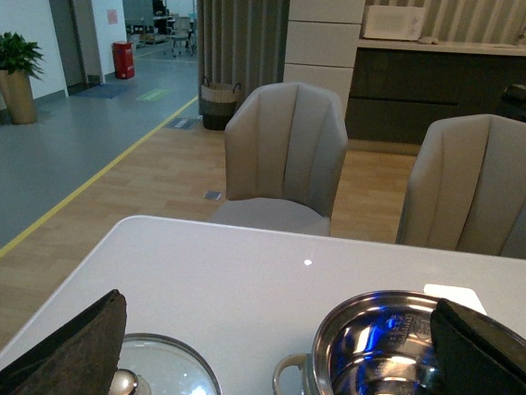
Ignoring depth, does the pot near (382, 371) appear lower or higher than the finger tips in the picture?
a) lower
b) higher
a)
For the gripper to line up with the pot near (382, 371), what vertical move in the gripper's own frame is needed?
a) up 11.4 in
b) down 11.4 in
b)
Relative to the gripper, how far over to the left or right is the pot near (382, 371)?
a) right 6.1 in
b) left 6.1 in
a)
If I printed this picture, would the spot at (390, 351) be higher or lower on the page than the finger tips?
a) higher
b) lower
b)
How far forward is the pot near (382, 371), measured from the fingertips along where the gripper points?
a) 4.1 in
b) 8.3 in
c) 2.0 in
b)
